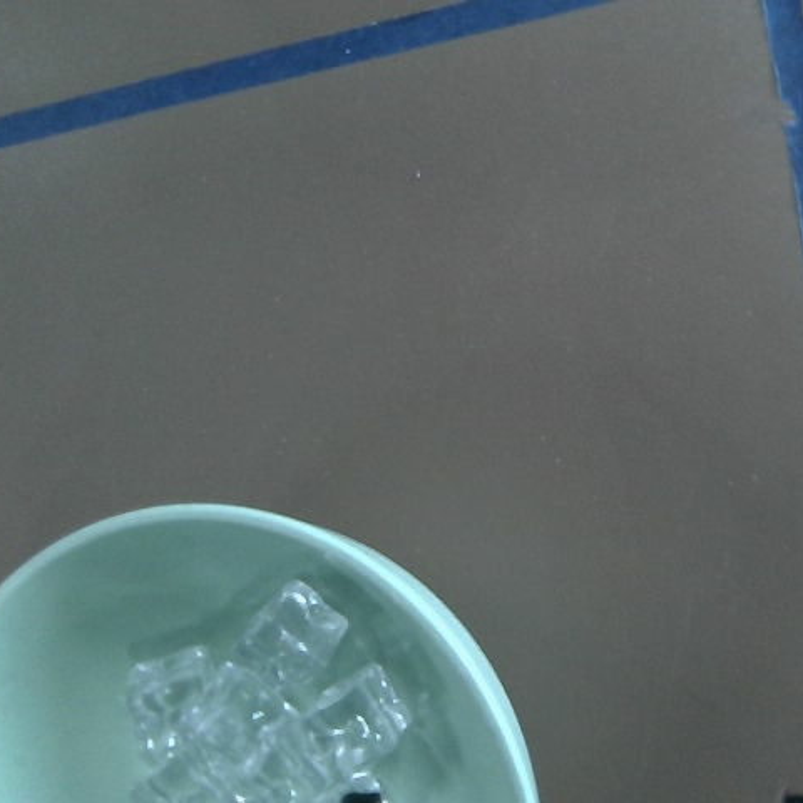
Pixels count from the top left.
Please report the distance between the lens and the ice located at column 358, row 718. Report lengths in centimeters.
19 cm
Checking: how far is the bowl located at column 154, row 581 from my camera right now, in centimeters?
19 cm
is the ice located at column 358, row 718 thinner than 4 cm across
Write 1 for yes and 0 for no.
1
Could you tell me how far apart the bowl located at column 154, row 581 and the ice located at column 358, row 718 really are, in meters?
0.06 m
